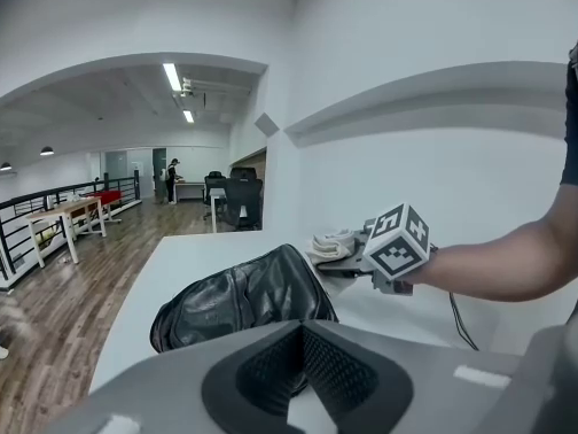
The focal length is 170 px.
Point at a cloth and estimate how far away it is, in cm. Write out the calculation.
Pixel: (335, 246)
Edges: (305, 252), (355, 242)
Span in pixels = √((355 − 305)² + (252 − 242)²) = 51 px
Real span ≈ 9.3 cm
Distance = focal length × real span ÷ span in pixels = 170 × 9.3 ÷ 51 = 31.0 cm
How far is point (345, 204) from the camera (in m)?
1.044
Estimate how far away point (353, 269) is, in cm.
27.7
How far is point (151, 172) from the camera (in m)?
4.181
